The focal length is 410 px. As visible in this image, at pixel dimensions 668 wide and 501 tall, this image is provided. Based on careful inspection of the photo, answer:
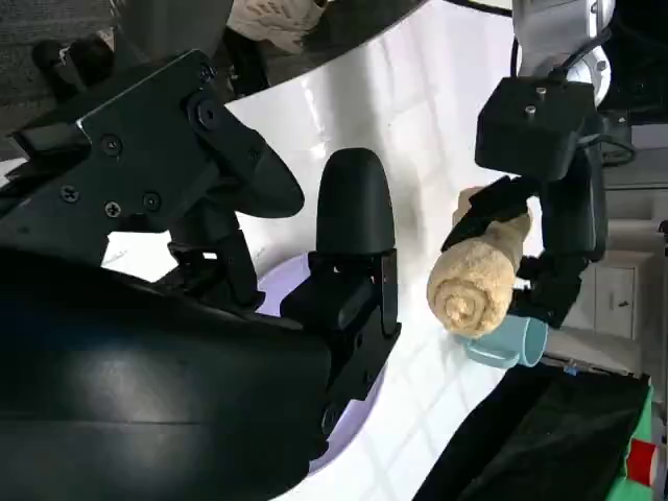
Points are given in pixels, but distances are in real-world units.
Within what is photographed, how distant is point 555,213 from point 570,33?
0.122 meters

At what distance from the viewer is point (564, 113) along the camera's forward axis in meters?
0.231

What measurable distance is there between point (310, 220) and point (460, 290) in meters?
0.154

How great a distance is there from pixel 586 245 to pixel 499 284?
69 millimetres

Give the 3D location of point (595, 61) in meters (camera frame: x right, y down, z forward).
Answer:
(0.178, -0.132, 0.276)

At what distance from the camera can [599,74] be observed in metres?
0.278

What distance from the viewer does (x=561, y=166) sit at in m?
0.231

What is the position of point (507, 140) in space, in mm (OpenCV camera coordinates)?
(102, -68, 240)

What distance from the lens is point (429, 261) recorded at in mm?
517

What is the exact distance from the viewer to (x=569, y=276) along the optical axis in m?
0.319

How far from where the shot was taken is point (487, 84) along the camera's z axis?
569 mm

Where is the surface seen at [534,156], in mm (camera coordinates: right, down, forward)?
(116, -57, 235)

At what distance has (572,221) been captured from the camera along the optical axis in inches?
11.74

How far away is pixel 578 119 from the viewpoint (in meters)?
0.227

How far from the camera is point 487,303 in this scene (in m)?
0.306
